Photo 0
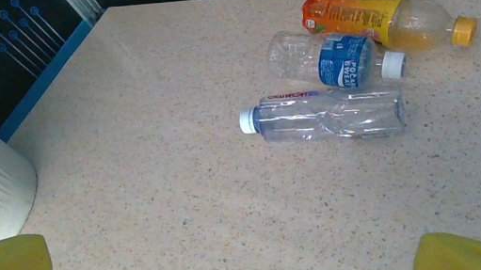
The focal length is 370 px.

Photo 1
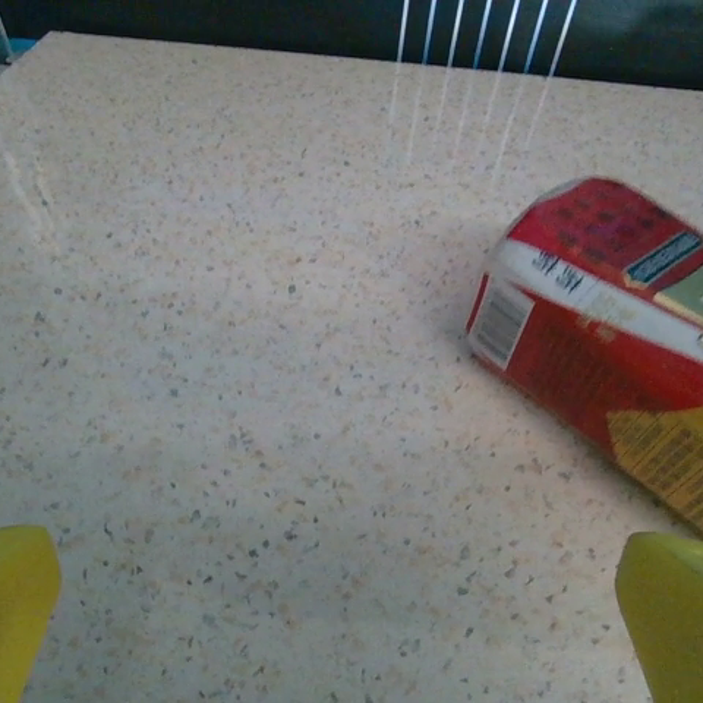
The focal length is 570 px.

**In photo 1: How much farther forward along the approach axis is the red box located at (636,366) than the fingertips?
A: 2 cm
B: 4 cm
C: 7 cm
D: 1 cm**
C

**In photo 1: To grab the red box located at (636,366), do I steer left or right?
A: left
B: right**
B

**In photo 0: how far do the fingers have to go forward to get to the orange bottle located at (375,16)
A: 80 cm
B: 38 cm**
B

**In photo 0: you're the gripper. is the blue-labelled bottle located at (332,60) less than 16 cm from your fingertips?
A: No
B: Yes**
A

